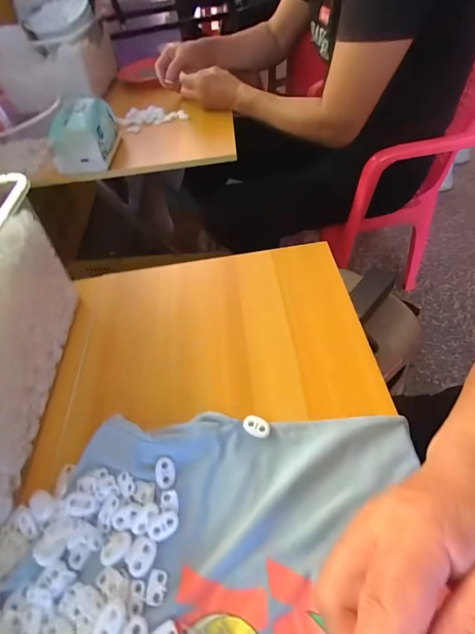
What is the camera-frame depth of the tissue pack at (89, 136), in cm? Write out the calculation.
Opposite edges: (84, 97), (84, 174)
Actual span across the view ~ 14.7 cm
Span in pixels = 174 - 97 = 77 px
Focal length ~ 310 px
Depth = focal length * actual span / span in pixels = 310 * 14.7 / 77 = 59.2 cm
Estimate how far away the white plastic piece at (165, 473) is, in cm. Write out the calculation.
Opposite edges: (165, 456), (165, 489)
Actual span across the view ~ 2.6 cm
Span in pixels = 489 - 456 = 33 px
Depth = focal length * actual span / span in pixels = 310 * 2.6 / 33 = 24.4 cm
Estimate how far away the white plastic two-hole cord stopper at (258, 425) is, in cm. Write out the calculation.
Opposite edges: (242, 426), (270, 427)
Actual span across the view ~ 2.3 cm
Span in pixels = sqrt((270 - 242)**2 + (427 - 426)**2) = 28 px
Depth = focal length * actual span / span in pixels = 310 * 2.3 / 28 = 25.5 cm
